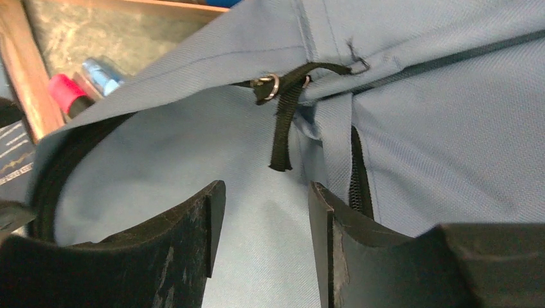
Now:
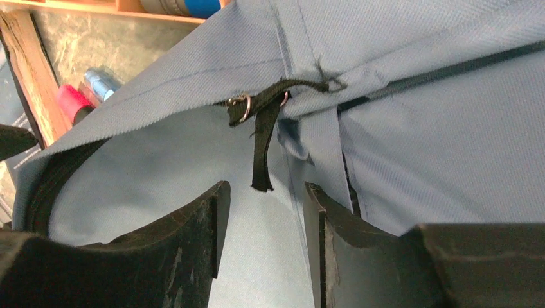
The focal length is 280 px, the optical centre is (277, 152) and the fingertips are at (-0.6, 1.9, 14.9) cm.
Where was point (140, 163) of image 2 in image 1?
[154, 145]
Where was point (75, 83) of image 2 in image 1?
[69, 73]
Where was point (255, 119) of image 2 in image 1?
[279, 99]
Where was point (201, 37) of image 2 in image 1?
[228, 22]
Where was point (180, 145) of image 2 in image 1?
[195, 129]
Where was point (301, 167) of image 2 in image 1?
[315, 150]
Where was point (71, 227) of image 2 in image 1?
[77, 211]
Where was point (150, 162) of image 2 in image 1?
[165, 145]
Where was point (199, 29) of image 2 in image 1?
[225, 15]
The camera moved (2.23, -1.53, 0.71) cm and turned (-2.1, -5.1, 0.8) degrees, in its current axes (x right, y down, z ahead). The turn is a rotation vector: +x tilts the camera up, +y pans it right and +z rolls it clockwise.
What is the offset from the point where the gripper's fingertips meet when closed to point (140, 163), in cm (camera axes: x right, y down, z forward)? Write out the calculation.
Same point in image 1: (154, 145)
Lens distortion: small
Corrected for the turn = (154, 145) rotated by (2.1, 5.1, -0.8) degrees = (182, 137)
Parallax in x = 182 - 140 = 42 px
Pixels from centre = 182 - 277 = -95 px
Depth = (focal length * move right - pixels from centre * move ahead) / parallax = (280 * 2.23 - (-95) * 0.71) / 42 = (624.4 - (-67.45)) / 42 = 691.85 / 42 = 16.5 cm
Right of the camera = (x - centre x) * depth / focal length = (140 - 277) * 16.5 / 280 = -8.1 cm
Down from the camera = (y - centre y) * depth / focal length = (163 - 152) * 16.5 / 280 = 0.6 cm
Offset = (right, down, depth) - fingertips = (-8.1, 0.6, 16.5) - (-0.6, 1.9, 14.9) = (-7.5, -1.3, 1.6) cm
Is that point where the fingertips would close? no
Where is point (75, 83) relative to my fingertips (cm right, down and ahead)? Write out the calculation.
Same point in image 1: (69, 73)
Lens distortion: small
Corrected for the turn = (69, 73) rotated by (2.1, 5.1, -0.8) degrees = (102, 69)
Parallax in x = 102 - 75 = 27 px
Pixels from centre = 102 - 277 = -175 px
Depth = (focal length * move right - pixels from centre * move ahead) / parallax = (280 * 2.23 - (-175) * 0.71) / 27 = (624.4 - (-124.25)) / 27 = 748.65 / 27 = 27.7 cm
Right of the camera ≈ -20.3 cm
Down from the camera ≈ -6.9 cm
Offset = (right, down, depth) - fingertips = (-20.3, -6.9, 27.7) - (-0.6, 1.9, 14.9) = (-19.7, -8.8, 12.8) cm
Is that point where the fingertips would close? no
